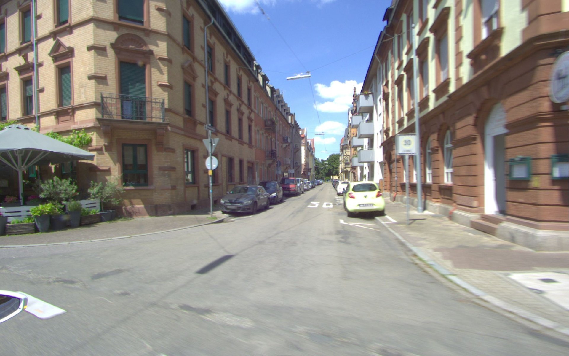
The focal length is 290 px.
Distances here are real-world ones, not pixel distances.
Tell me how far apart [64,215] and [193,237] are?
5.48m

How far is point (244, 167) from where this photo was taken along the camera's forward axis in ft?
83.5

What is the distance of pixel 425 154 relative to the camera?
14.5m

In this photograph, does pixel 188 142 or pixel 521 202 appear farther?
pixel 188 142

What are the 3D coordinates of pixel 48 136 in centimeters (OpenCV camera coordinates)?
(-1065, -205, 1311)

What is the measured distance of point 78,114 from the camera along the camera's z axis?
41.6 feet

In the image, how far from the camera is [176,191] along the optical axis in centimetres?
1390

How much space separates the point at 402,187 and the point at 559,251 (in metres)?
13.5

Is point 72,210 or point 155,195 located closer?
point 72,210

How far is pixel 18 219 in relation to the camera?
9.56m

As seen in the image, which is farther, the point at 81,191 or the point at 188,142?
the point at 188,142

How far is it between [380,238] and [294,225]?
320 cm

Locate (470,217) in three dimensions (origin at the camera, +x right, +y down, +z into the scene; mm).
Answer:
(5634, 988, 8830)

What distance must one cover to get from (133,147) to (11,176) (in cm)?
767

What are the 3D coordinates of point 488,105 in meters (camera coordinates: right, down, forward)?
(5.72, -2.10, 8.18)

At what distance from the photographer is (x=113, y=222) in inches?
448

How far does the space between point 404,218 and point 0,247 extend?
1280 centimetres

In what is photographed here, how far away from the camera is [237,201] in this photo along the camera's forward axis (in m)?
14.2

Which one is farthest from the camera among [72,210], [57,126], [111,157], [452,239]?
[57,126]

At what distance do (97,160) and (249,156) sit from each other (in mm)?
15880

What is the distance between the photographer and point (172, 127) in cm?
1368

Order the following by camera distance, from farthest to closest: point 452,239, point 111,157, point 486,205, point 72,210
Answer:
point 111,157 → point 72,210 → point 486,205 → point 452,239

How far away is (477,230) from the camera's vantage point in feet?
27.3
